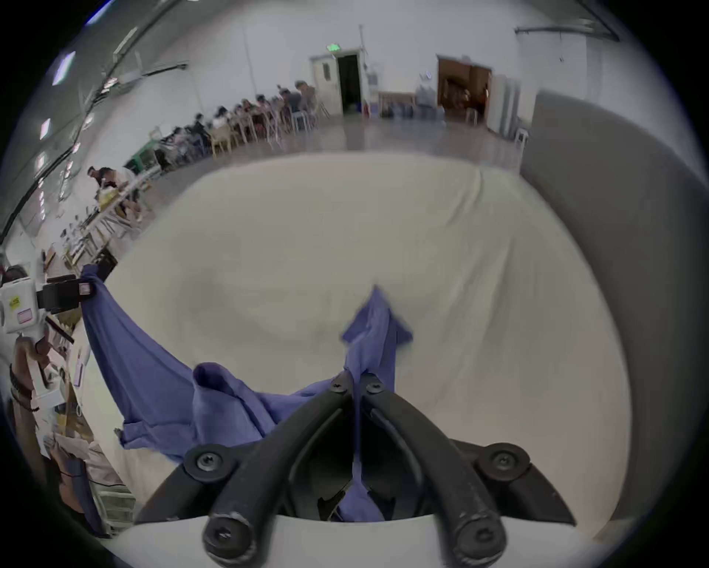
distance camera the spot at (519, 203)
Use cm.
58.4 cm.
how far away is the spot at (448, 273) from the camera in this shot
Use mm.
Roughly 413 mm.
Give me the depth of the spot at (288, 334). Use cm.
The camera is 35.7 cm from the spot at (288, 334).
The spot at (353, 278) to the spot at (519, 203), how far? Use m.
Close to 0.698 m.
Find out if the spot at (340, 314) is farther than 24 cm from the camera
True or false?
true
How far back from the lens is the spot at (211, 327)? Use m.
Looks like 0.372 m.
